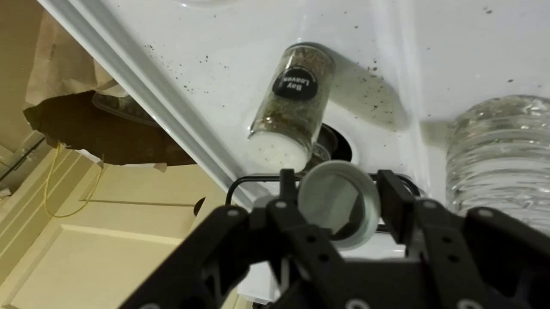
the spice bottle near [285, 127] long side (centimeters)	9.2
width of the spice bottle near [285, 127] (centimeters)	3.8
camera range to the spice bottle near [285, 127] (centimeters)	17.9
